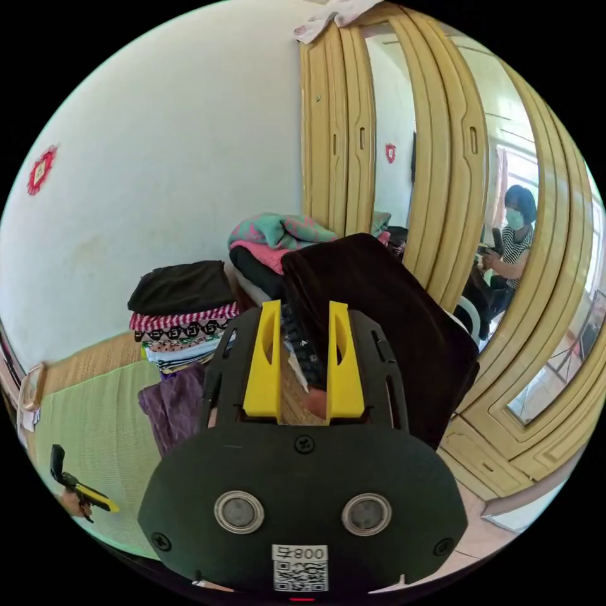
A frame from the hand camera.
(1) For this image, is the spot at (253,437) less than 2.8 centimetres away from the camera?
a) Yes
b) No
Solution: b
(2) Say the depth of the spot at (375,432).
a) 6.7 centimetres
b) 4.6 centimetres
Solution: b
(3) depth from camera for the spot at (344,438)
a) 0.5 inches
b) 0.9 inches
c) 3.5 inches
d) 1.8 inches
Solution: d
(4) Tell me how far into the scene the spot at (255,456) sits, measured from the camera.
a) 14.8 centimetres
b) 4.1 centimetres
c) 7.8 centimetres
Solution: b
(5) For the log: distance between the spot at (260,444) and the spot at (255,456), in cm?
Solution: 0.4 centimetres
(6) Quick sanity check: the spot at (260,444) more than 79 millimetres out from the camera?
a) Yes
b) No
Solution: b
